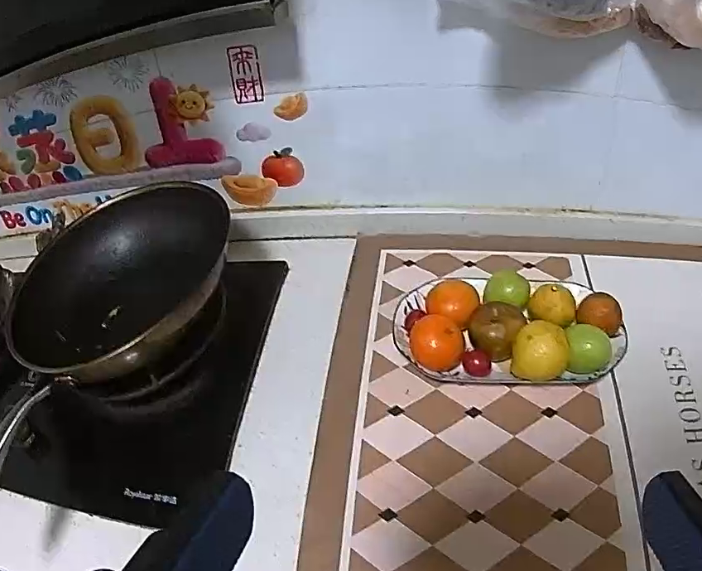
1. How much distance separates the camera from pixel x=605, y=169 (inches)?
24.6 in.
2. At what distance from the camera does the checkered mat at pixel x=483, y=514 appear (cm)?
43.1 cm.
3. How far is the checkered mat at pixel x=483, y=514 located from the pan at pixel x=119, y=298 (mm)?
517 mm.
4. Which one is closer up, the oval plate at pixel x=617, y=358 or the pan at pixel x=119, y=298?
The oval plate.
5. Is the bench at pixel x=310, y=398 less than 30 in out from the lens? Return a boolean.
True
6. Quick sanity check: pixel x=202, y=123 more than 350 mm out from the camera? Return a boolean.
True
